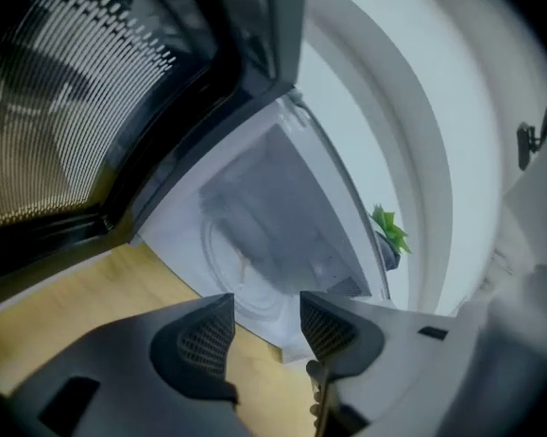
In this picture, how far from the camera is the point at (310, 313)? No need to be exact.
Its depth is about 8 cm.
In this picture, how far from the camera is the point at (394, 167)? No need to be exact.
Its depth is about 44 cm.
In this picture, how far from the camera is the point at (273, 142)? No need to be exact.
Its depth is about 14 cm.
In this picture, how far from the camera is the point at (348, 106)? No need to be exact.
Its depth is about 37 cm.
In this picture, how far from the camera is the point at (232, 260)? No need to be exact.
Its depth is about 24 cm.
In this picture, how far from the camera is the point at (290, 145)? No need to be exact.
Its depth is about 13 cm.
